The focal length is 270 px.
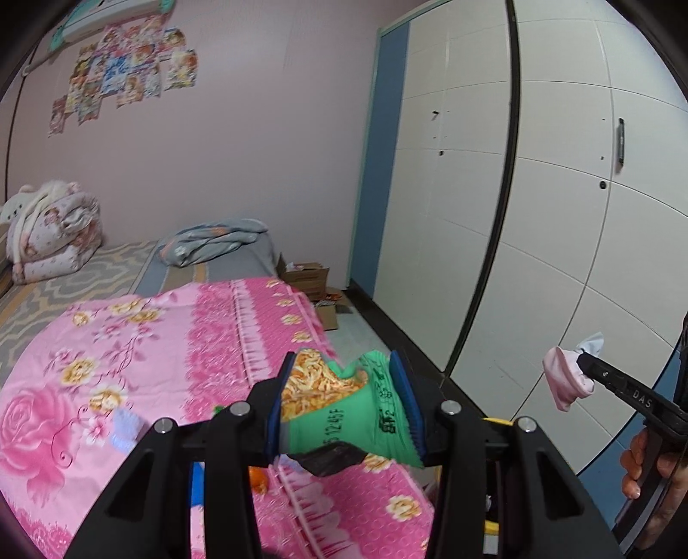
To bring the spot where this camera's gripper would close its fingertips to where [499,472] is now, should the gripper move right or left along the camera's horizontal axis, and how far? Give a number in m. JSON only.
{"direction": "right", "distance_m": 0.047}

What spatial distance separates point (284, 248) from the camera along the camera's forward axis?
1.749 meters

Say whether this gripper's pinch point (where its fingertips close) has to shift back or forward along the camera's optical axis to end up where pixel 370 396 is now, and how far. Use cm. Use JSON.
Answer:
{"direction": "back", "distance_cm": 4.0}

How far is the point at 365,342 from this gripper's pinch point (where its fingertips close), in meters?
1.503

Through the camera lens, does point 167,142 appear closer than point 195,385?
No

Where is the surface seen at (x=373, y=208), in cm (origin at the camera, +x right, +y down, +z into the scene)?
(18.7, -52.8, 159.5)

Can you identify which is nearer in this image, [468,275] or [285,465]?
[285,465]

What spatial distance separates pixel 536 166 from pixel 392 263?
95.4cm

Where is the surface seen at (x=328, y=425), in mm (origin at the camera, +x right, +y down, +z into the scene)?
(-5, 44, 79)

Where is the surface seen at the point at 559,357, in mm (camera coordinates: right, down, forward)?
(192, 58, 172)

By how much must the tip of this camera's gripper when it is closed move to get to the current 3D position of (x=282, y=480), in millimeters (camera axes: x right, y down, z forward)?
(-85, 225, 161)

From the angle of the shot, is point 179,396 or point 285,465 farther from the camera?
point 179,396

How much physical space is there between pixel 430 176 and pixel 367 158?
677 millimetres

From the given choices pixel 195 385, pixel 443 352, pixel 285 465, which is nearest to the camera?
pixel 285 465

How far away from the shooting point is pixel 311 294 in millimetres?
1653

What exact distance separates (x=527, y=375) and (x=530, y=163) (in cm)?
70.9

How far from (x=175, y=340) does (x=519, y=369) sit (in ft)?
3.418

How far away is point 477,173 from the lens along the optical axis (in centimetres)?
84.2

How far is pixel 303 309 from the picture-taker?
0.753 m

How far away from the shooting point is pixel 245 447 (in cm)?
6.0

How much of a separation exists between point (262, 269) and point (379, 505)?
965 mm

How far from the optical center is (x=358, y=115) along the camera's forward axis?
1492 millimetres

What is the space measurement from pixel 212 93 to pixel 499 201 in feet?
5.380

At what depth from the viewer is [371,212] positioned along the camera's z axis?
163.7 cm

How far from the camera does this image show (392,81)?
1204 mm

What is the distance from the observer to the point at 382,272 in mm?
1581

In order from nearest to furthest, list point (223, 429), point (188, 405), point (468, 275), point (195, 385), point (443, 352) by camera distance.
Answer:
point (223, 429) → point (188, 405) → point (195, 385) → point (468, 275) → point (443, 352)
